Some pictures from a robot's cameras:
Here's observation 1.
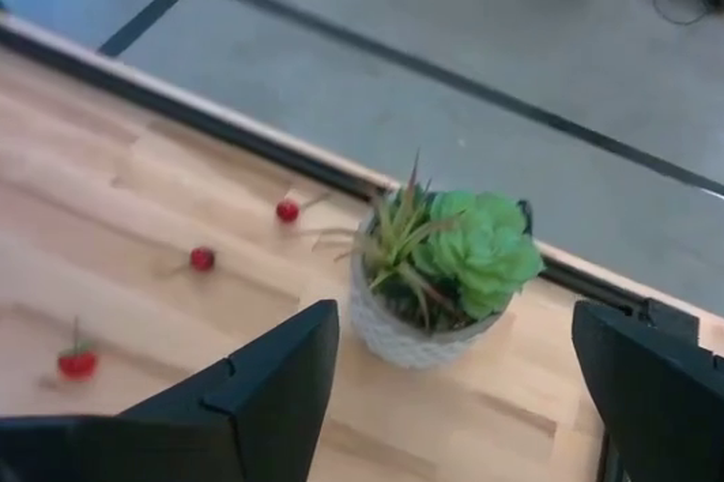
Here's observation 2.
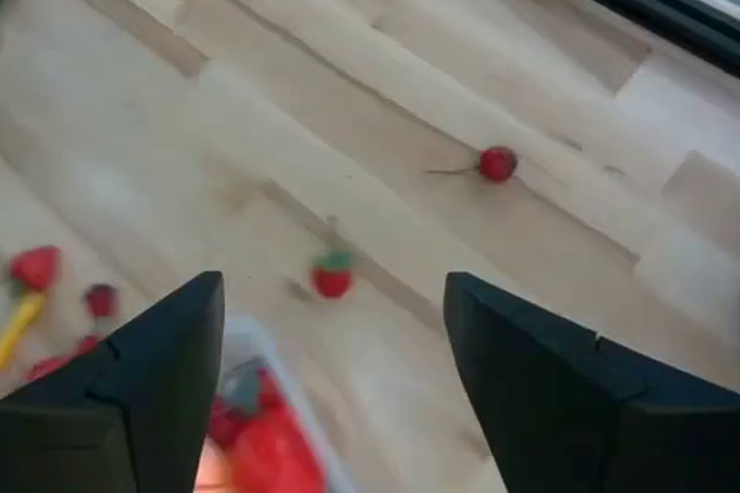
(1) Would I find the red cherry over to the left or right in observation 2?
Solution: Right
